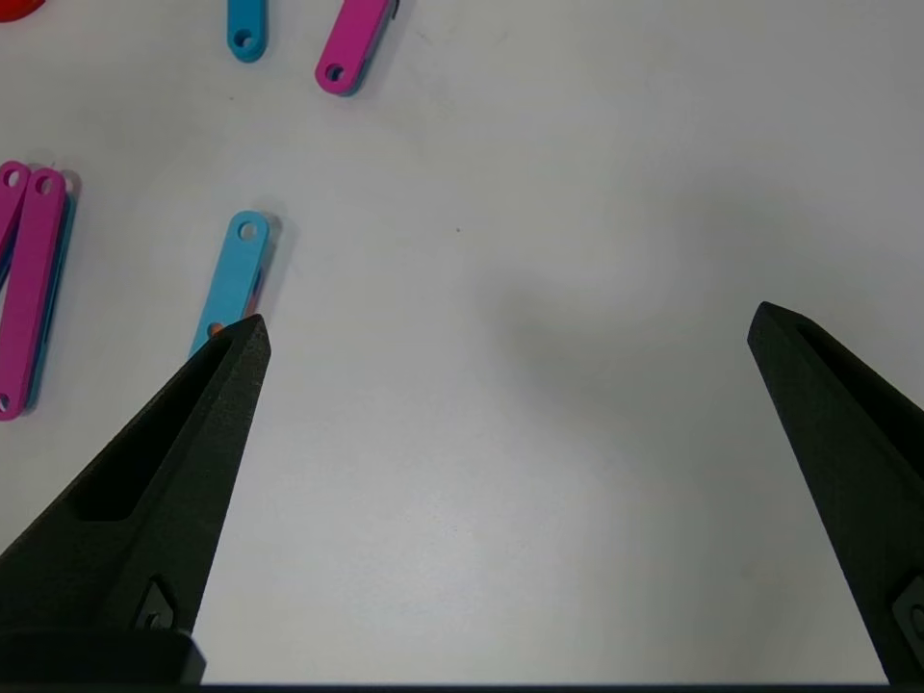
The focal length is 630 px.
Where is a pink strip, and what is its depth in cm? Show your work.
Location: (31, 268)
Edge pixels: (3, 420), (50, 169)
Apparent size = sqrt((50 - 3)**2 + (420 - 169)**2) = 255 px
Physical size ~ 12.8 cm
Depth = focal length * physical size / apparent size = 630 * 12.8 / 255 = 31.6 cm
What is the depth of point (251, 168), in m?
0.312
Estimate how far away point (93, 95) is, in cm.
33.0
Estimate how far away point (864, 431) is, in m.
0.087
